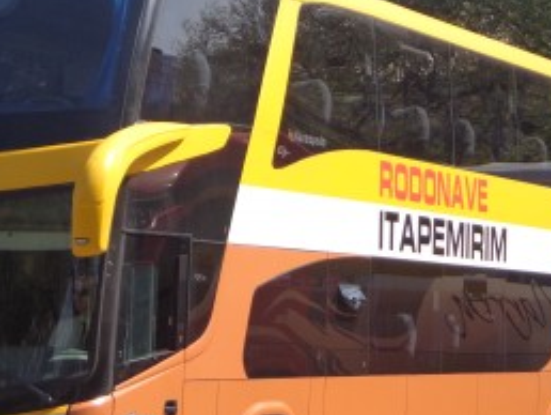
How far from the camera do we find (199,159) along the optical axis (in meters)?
12.1

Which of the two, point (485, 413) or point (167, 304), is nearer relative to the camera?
point (167, 304)

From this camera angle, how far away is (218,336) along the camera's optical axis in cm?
1240

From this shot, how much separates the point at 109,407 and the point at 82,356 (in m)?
0.32

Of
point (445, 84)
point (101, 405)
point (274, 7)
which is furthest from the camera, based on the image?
point (445, 84)

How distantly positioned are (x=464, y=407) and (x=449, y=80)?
8.59 ft

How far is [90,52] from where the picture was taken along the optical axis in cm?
1150

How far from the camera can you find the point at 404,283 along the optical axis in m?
15.2

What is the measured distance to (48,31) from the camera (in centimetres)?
1163

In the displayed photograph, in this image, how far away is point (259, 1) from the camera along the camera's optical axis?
42.9ft

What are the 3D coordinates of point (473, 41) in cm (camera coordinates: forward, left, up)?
(1692, -161, 135)

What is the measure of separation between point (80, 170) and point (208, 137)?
1254 mm

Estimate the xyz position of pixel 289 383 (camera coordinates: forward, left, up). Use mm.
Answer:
(13322, -89, -1139)

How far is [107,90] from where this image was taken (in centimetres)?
1137

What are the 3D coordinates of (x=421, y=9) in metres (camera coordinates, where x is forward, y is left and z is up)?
(32.68, -2.31, 3.13)

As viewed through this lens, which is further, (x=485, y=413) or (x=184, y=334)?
(x=485, y=413)

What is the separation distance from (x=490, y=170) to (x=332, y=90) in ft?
10.8

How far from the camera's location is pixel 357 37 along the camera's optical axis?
14477 mm

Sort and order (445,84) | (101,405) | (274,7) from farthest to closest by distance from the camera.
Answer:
(445,84) → (274,7) → (101,405)

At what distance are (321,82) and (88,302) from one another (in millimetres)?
3270

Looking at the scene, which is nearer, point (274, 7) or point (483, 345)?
point (274, 7)

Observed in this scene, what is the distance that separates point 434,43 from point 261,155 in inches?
140

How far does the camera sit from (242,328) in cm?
1271
